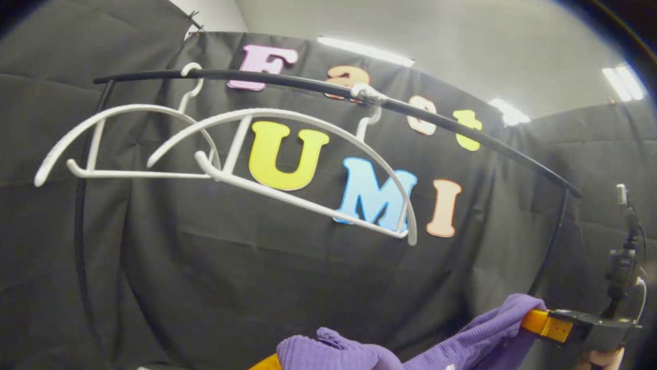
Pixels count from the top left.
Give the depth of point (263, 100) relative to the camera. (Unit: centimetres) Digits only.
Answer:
114.3
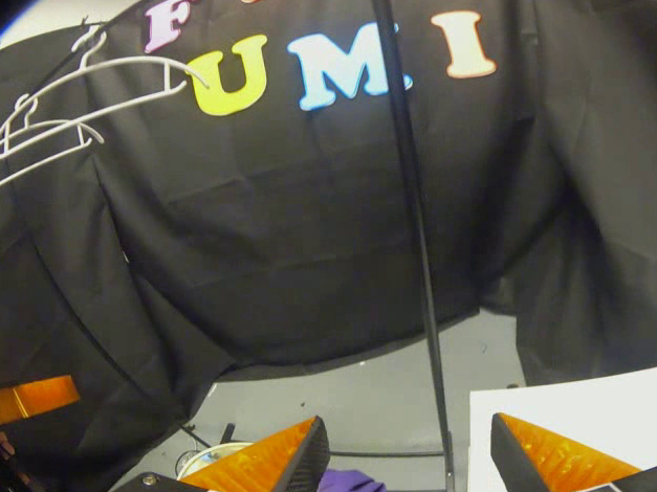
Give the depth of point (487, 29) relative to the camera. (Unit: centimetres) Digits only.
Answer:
80.4
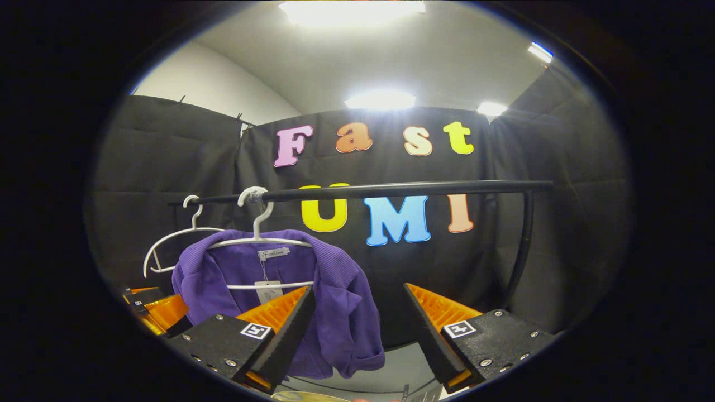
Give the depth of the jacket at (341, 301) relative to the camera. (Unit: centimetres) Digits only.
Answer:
27.3
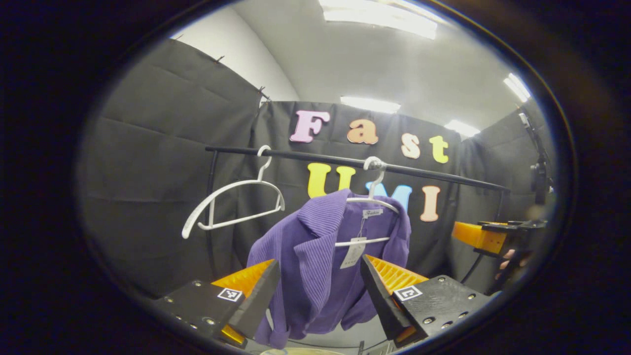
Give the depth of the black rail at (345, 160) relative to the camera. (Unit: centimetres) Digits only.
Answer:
33.2
